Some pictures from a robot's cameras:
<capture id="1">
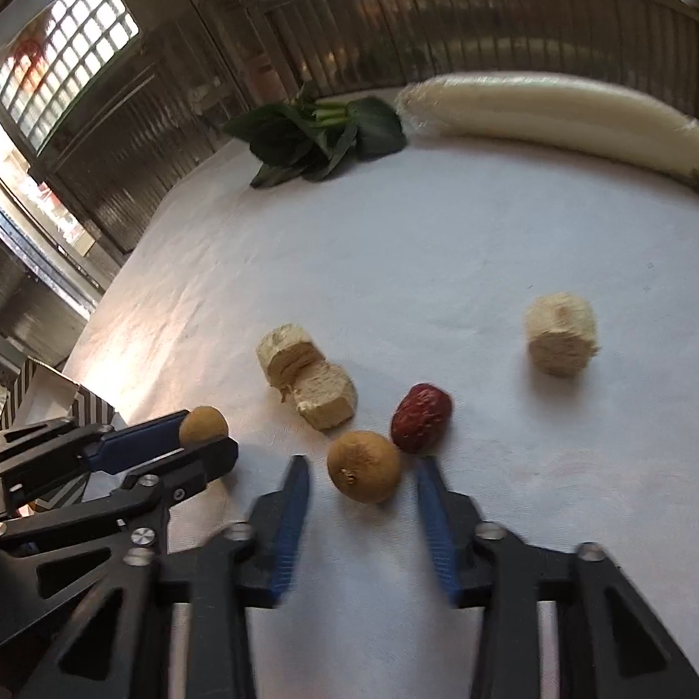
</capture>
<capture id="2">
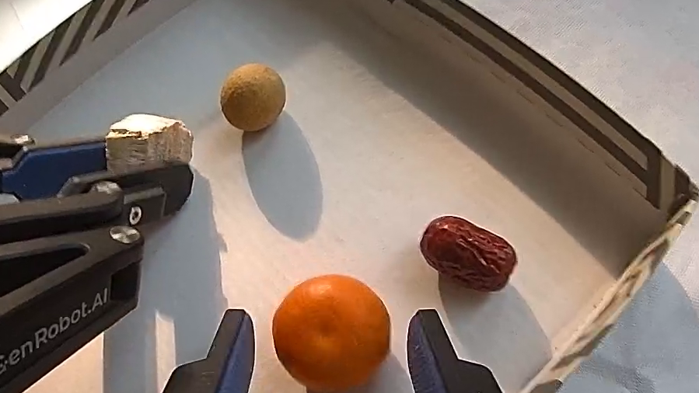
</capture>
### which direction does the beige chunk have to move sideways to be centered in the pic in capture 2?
right

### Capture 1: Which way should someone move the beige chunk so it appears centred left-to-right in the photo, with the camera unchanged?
left

